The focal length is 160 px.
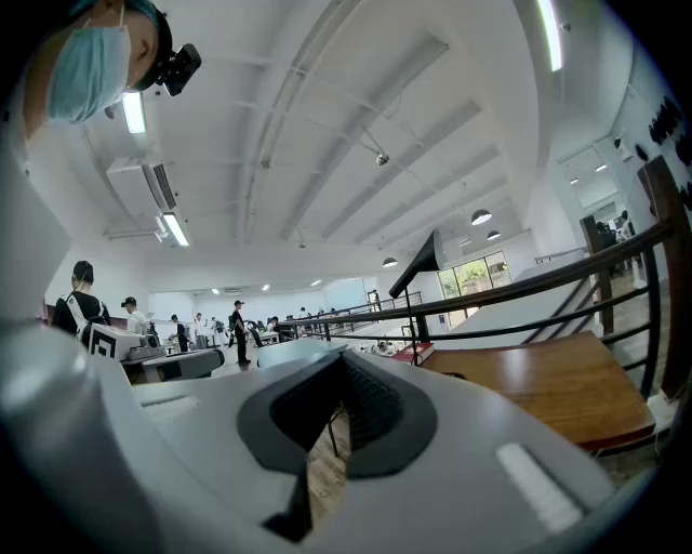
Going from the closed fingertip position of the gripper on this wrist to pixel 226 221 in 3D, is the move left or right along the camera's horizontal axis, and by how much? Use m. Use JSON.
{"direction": "left", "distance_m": 2.827}

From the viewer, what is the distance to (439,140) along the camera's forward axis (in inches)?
94.26

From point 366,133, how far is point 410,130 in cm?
89.8

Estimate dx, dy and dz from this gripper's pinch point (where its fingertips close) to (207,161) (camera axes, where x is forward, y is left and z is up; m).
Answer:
(1.744, 2.145, 1.810)

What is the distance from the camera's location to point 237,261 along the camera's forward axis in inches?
172.10

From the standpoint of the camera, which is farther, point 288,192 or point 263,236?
point 263,236

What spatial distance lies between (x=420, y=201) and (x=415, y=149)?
1.83m

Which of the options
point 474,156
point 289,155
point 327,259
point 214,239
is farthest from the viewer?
point 327,259

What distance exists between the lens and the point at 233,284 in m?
4.25

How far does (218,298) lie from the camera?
19.789ft

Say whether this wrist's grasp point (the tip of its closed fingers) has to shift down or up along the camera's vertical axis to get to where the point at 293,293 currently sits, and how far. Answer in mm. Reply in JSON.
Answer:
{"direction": "down", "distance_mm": 851}

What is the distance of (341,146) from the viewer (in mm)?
2472

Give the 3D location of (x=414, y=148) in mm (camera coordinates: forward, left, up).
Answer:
(2785, -1523, 2588)

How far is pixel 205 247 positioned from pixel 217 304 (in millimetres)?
3249

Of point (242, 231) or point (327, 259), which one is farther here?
point (327, 259)

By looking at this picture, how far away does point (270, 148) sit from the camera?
2.01m

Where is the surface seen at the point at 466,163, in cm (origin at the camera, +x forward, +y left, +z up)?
(311.4, -317.9, 276.2)

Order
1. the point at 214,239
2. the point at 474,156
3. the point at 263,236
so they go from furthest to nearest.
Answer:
the point at 263,236 → the point at 214,239 → the point at 474,156

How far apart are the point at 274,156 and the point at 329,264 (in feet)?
13.33

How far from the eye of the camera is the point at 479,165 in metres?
2.90

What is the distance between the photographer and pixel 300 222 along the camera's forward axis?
425.8 cm

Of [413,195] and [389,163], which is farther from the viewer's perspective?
[413,195]

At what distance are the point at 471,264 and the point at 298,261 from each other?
22.976ft

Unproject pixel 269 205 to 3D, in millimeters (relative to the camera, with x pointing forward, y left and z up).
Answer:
(3530, 1714, 1586)

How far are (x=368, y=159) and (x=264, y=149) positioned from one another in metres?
2.03

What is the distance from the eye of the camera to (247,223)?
11.833 feet

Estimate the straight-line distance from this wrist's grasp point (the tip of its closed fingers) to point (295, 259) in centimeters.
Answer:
541.9
